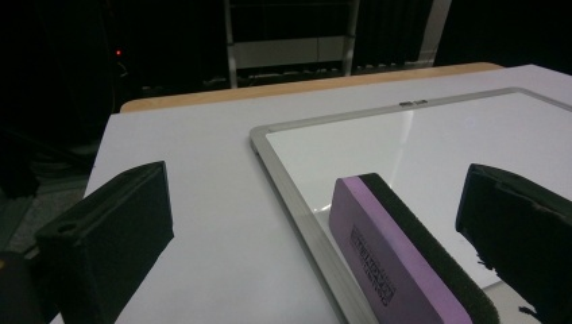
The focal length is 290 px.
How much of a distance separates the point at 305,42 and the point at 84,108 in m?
1.248

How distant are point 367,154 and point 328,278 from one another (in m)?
0.158

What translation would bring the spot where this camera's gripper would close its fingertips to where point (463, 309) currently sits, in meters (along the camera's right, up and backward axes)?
(0.066, -0.055, -0.010)

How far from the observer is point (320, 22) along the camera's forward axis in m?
1.860

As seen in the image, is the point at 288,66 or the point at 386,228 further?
the point at 288,66

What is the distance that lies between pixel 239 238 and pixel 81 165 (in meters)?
1.362

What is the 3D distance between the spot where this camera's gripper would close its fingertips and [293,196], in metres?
0.140

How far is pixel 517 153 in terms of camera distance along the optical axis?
314 mm

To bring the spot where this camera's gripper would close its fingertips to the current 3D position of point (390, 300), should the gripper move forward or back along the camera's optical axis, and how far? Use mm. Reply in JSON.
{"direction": "forward", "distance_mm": 40}

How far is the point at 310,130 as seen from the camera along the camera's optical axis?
349 mm

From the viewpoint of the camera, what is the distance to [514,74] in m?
0.550

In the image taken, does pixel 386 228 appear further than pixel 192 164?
No

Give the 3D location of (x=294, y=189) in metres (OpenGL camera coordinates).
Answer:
(0.008, -0.024, -0.260)

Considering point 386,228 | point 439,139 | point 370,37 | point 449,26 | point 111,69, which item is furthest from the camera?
point 370,37

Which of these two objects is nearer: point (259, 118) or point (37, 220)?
point (259, 118)

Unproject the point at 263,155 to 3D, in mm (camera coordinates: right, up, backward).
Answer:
(-23, 7, -303)

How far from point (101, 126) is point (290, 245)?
1.478 metres

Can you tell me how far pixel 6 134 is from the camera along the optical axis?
3.575 ft

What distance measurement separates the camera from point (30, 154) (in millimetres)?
1259

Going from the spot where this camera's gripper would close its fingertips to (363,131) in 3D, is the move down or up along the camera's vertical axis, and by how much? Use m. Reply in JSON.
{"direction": "up", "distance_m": 0.044}

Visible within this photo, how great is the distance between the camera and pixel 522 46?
1071 mm

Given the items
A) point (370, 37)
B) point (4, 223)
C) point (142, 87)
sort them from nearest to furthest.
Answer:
point (4, 223)
point (142, 87)
point (370, 37)

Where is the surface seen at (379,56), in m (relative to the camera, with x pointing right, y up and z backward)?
(0.809, 0.919, -2.523)

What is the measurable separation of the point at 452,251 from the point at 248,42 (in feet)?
5.653

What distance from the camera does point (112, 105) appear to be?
53.22 inches

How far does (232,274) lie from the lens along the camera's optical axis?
20.1 centimetres

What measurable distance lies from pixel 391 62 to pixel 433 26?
474mm
